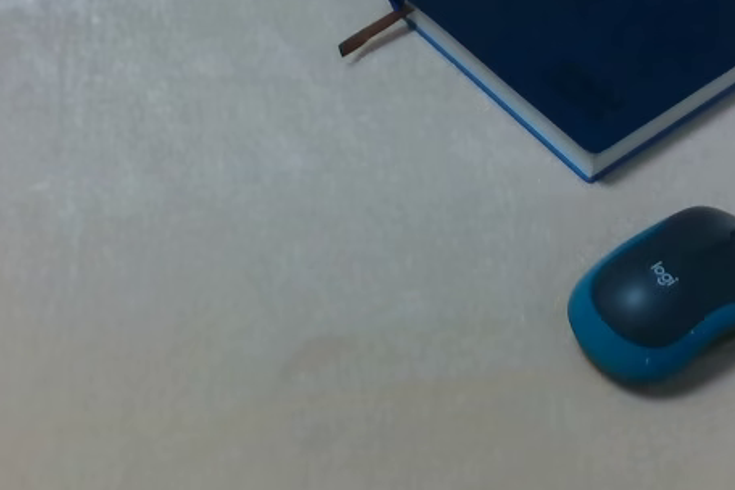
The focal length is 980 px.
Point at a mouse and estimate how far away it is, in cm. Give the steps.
Position in the image: (681, 295)
Endpoints: (640, 232), (710, 348)
Apparent size = sqrt((710 - 640)^2 + (348 - 232)^2) = 135 px
Actual size ≈ 5.5 cm
Depth = focal length * actual size / apparent size = 980 * 5.5 / 135 = 39.9 cm
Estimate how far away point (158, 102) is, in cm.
48.1
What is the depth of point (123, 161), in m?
0.461
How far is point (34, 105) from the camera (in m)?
0.481
